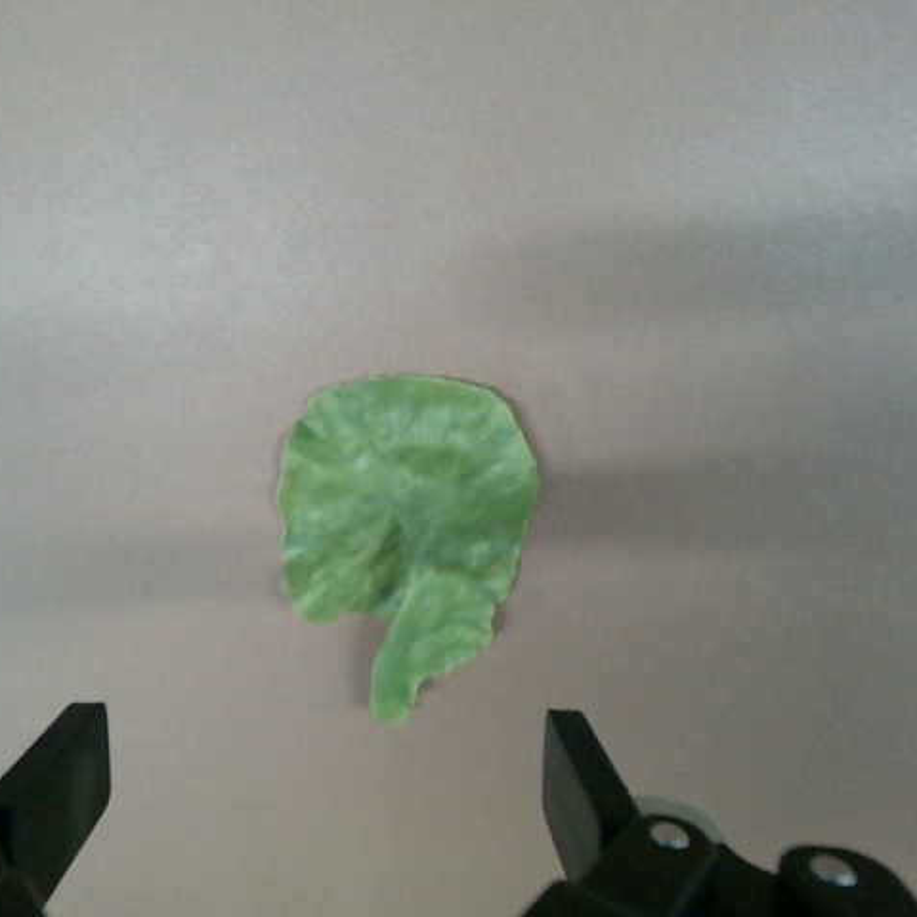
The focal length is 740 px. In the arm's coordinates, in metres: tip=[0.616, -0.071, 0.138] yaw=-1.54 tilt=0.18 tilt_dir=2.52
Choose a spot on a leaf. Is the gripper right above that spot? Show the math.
Leaf: pixel (409, 482)
Going straight down, the gripper lands at: (387, 540)
Offset right in the picture ~ 0.009 m
Offset up in the picture ~ 0.025 m
Picture right, in the arm's axes = (cos(yaw), sin(yaw)) = (cos(-1.54), sin(-1.54)) = (0.031, -1.000)
Picture up, in the arm's axes = (-sin(yaw), cos(yaw)) = (1.000, 0.031)
Move = offset right * picture right + offset up * picture up = 0.009 * (0.031, -1.000) + 0.025 * (1.000, 0.031) = (0.025, -0.008) m
New position = tip + move = (0.616, -0.071) + (0.025, -0.008) = (0.641, -0.079) m
Length of the move = sqrt(0.025**2 + (-0.008)**2) = 0.026 m
Lined up (within 0.02 m)? 0.026 >= 0.02, so no
